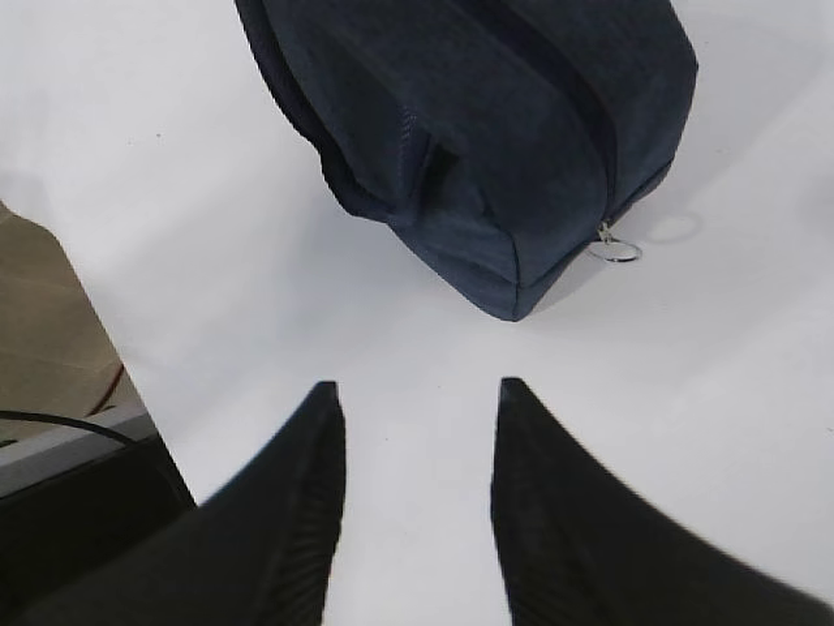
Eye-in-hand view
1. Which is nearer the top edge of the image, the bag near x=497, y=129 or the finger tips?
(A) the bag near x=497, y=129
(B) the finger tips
(A)
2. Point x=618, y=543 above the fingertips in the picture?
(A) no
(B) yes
(A)
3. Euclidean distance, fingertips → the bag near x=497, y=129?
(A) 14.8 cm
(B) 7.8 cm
(A)
